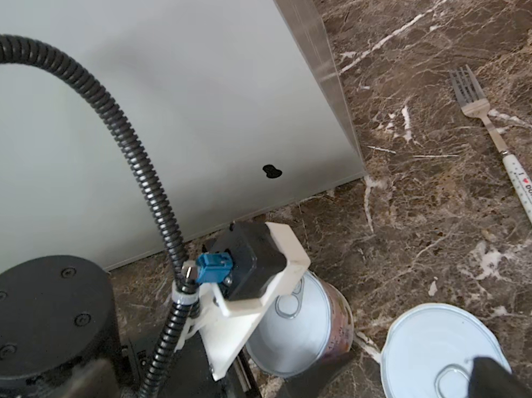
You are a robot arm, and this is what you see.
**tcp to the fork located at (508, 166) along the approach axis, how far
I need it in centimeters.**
20.3 cm

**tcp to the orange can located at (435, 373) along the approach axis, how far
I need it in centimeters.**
8.3 cm

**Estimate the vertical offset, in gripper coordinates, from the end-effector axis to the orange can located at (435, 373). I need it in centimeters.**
down 11.5 cm

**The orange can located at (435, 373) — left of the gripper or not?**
no

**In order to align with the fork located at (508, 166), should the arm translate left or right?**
right

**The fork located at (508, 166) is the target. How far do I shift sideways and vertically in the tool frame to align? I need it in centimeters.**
right 18.0 cm / down 4.2 cm

